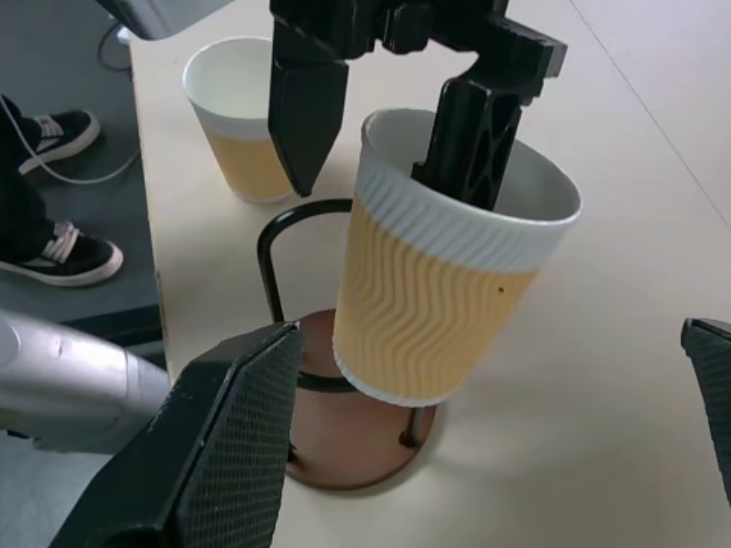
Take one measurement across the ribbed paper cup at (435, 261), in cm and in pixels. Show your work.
Real span: about 6.5 cm
Edge pixels: (344, 248), (537, 276)
Span in pixels = sqrt((537 - 344)^2 + (276 - 248)^2) = 195 px
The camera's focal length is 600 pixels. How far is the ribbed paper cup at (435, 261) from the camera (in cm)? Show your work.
Depth = focal length * real span / span in pixels = 600 * 6.5 / 195 = 20.0 cm
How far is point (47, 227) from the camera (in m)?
1.150
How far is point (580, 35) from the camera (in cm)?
56.0
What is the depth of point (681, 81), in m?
0.542
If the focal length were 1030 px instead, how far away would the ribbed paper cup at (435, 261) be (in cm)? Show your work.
Depth = focal length * real span / span in pixels = 1030 * 6.5 / 195 = 34.3 cm
